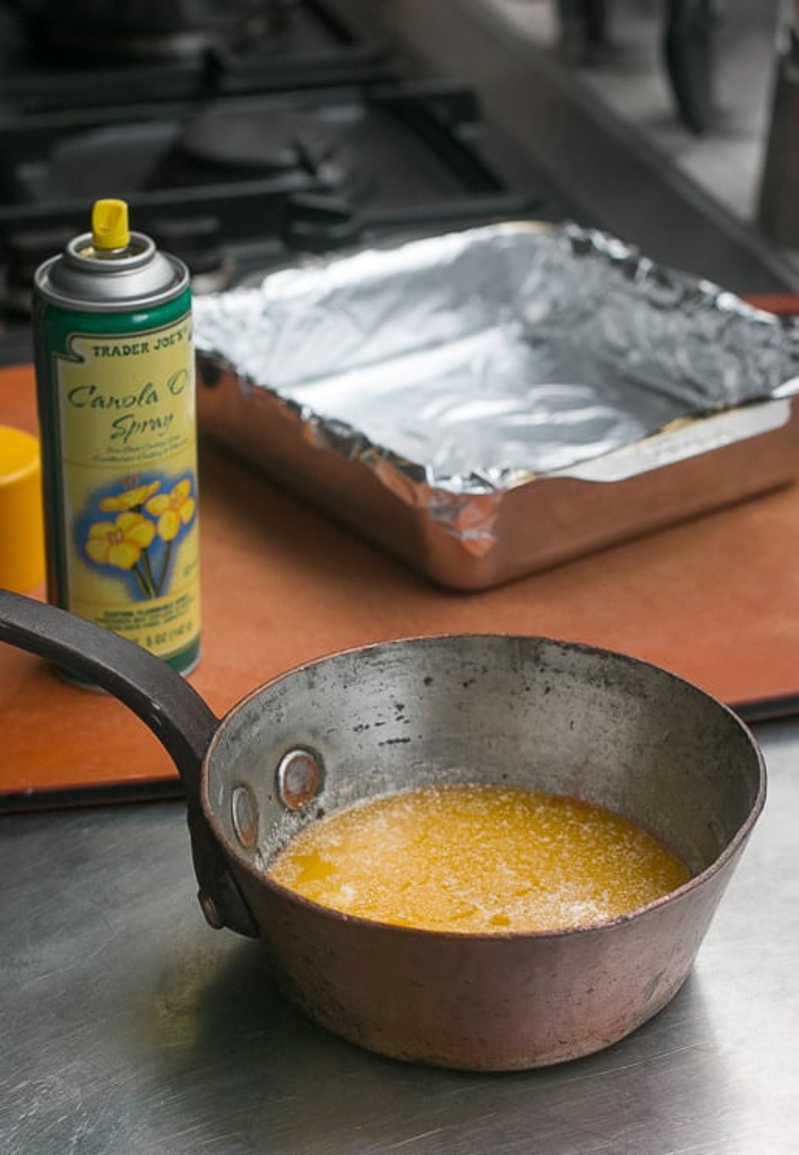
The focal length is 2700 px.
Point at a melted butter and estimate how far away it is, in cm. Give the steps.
Location: (480, 861)
Edge pixels: (278, 858), (684, 867)
Size in pixels = √((684 - 278)² + (867 - 858)²) = 406 px
Physical size ≈ 14.0 cm
Distance = focal length · physical size / size in pixels = 2700 · 14.0 / 406 = 93.1 cm
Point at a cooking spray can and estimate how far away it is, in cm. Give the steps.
Location: (118, 437)
Edge pixels: (100, 200), (146, 647)
Size in pixels = √((146 - 100)² + (647 - 200)²) = 449 px
Physical size ≈ 17.0 cm
Distance = focal length · physical size / size in pixels = 2700 · 17.0 / 449 = 102.2 cm
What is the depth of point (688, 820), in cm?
93.6
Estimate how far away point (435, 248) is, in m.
1.35
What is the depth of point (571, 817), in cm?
95.5
